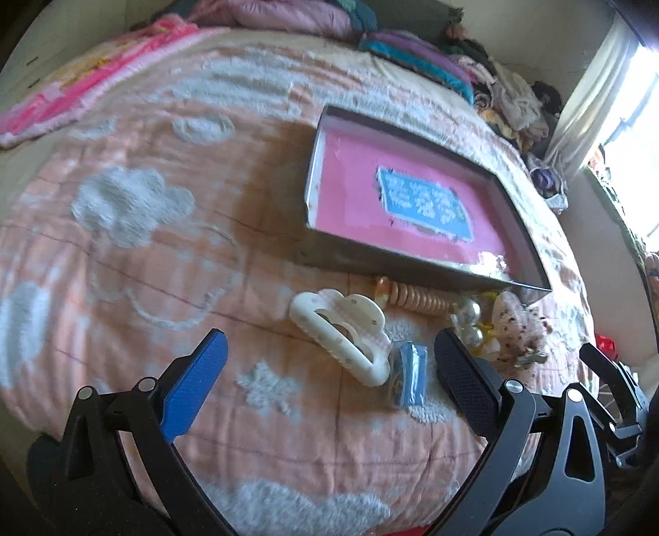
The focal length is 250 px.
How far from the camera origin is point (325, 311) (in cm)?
15.1

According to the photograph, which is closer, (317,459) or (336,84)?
(317,459)

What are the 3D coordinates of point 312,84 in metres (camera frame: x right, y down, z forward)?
(-0.031, -0.331, 0.388)

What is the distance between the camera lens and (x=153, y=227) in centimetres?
16.3

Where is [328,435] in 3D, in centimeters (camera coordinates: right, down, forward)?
(0.0, 11.0, 13.5)

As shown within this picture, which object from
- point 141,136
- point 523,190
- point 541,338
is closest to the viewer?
point 541,338

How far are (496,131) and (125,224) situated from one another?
6.260ft

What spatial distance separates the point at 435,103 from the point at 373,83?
20.8cm

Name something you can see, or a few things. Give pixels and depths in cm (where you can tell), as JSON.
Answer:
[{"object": "blue packet", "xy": [410, 373], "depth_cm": 14.1}, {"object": "pink blanket", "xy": [82, 91]}]

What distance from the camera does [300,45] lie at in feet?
2.122

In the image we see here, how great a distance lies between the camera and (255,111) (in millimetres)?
288

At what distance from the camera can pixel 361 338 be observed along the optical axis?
151 mm

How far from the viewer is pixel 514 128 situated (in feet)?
3.897

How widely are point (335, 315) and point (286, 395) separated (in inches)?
2.33

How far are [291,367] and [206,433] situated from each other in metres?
0.072

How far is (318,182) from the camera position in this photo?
0.801ft

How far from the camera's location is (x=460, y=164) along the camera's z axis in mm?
339

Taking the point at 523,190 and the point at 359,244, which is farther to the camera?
the point at 523,190
